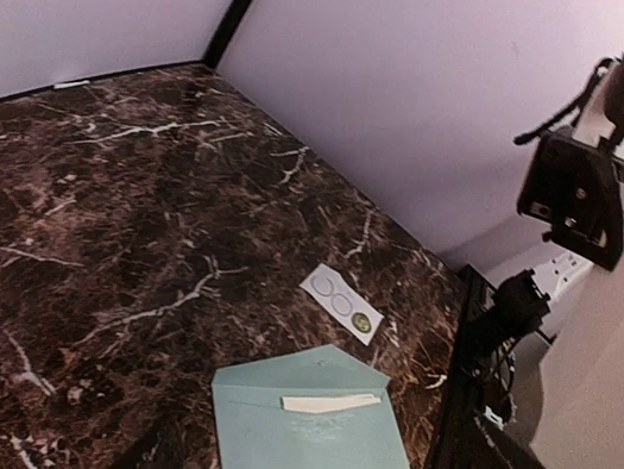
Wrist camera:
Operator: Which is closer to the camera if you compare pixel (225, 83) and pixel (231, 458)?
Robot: Pixel (231, 458)
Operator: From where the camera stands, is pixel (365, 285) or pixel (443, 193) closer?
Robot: Pixel (365, 285)
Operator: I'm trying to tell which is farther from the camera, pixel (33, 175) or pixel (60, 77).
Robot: Pixel (60, 77)
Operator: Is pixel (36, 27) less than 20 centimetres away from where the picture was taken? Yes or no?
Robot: No
